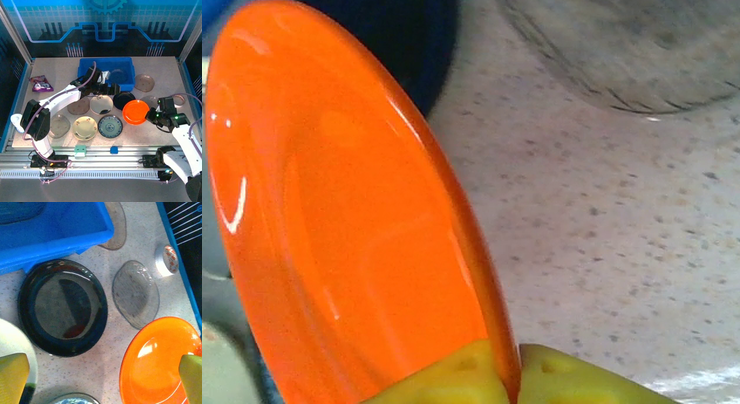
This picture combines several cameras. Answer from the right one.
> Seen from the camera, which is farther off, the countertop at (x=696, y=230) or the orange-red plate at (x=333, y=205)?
countertop
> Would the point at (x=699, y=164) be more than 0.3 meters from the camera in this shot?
No.
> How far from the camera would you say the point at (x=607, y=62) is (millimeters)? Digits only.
189
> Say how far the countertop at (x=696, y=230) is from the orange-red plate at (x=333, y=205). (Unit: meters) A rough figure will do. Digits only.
0.14
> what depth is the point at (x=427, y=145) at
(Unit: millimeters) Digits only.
76
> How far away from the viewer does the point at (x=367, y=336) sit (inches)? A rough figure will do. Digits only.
6
